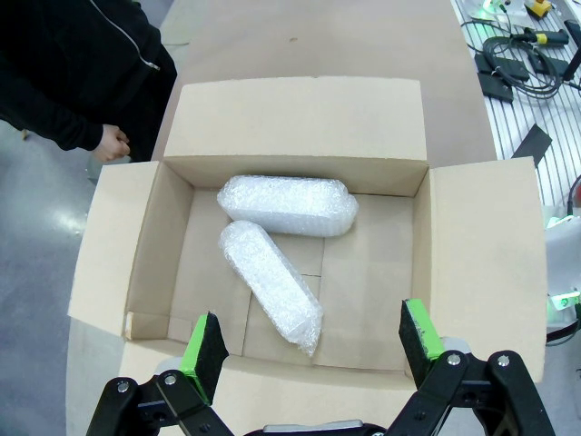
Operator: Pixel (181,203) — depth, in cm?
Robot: About 48.0 centimeters from the camera.
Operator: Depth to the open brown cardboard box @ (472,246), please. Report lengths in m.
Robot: I'd estimate 0.310 meters.
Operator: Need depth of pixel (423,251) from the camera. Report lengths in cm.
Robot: The depth is 36.6 centimeters.
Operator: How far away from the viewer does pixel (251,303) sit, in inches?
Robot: 17.5 inches from the camera.
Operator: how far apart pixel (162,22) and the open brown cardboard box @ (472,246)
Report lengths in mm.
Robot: That's roughly 2651 millimeters.
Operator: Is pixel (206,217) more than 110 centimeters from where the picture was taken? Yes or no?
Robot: No
